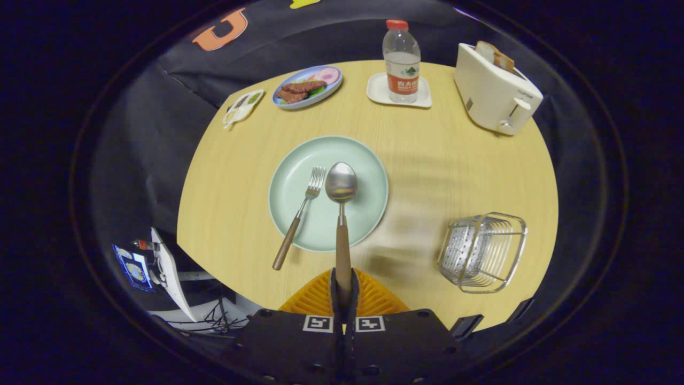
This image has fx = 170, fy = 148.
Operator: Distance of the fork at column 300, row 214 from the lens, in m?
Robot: About 0.263 metres from the camera.
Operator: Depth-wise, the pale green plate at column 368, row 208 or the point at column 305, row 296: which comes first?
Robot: The point at column 305, row 296, it seems.
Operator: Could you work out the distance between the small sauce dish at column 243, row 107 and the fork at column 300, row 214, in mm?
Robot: About 478 millimetres, straight-line.
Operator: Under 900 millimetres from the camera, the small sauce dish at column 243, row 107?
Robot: Yes.
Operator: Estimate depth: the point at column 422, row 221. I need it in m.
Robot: 0.236 metres.
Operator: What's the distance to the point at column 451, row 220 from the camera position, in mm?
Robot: About 224 millimetres from the camera.
